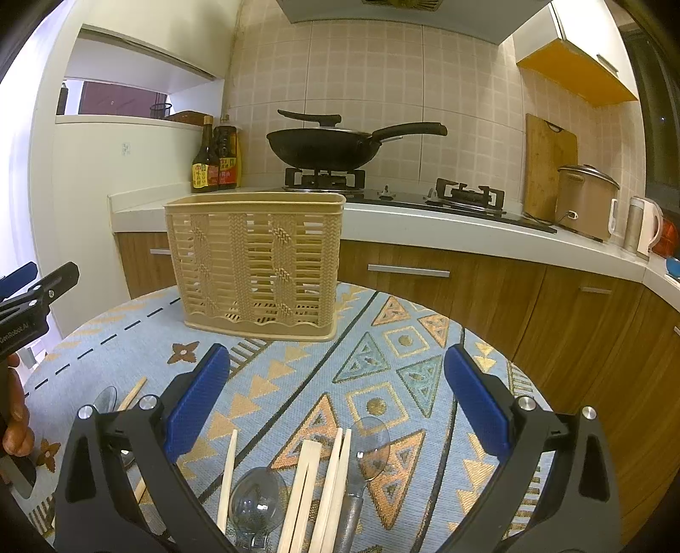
the patterned tablecloth at (404, 366) depth: 24.6 centimetres
nearer to lens (the spot at (502, 402) / the black wok at (325, 147)): the spot at (502, 402)
farther item, the tan slotted utensil basket at (257, 264) vs the spot at (556, 303): the spot at (556, 303)
which nearer the spot at (412, 408) or the spot at (395, 316): the spot at (412, 408)
farther one between the spot at (265, 316) and the spot at (354, 426): the spot at (265, 316)
